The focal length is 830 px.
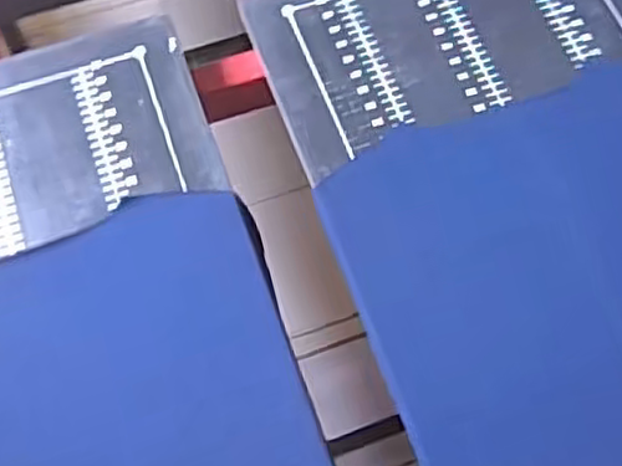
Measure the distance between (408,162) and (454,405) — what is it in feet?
0.79

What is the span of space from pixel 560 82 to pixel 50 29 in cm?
153.7

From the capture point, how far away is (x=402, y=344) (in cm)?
72.6

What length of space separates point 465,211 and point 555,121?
132mm

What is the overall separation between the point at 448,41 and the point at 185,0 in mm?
1234

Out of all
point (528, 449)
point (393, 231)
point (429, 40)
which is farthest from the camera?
point (429, 40)

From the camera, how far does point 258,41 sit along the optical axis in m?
0.87

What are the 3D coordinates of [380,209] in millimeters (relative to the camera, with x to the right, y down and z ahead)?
(66, -22, 780)

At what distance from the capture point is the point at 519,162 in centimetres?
79.0

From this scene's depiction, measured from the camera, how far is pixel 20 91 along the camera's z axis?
854 mm

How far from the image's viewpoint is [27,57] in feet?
2.88

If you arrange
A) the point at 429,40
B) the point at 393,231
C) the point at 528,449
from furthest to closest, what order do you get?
the point at 429,40, the point at 393,231, the point at 528,449

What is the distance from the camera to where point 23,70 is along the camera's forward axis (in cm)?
86.2

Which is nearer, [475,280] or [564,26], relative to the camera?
[475,280]

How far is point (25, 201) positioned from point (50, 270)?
72 mm

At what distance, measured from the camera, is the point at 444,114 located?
32.14 inches

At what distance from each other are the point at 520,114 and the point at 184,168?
1.094ft

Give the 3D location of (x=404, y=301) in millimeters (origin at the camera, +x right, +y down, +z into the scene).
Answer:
(86, 62, 744)

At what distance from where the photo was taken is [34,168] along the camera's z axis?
0.81 metres

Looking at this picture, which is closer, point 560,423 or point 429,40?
point 560,423

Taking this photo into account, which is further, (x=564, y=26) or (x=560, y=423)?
(x=564, y=26)

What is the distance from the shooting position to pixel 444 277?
0.76m

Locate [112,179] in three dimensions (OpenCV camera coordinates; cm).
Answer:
(-18.7, -5.1, 80.3)
